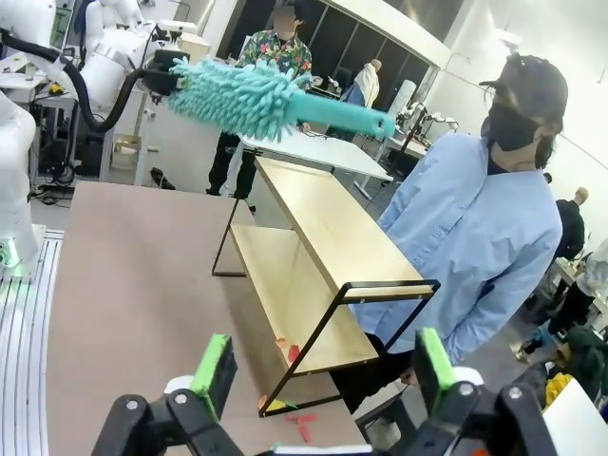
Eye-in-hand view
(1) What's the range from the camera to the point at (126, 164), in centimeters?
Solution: 248.7 centimeters
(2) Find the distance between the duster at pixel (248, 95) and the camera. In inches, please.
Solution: 17.7 inches
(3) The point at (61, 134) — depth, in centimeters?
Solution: 205.2 centimeters
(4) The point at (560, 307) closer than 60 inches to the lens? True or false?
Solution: false
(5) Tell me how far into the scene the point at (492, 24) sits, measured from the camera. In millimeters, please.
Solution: 4112 millimeters
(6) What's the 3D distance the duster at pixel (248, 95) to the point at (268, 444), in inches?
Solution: 22.0 inches
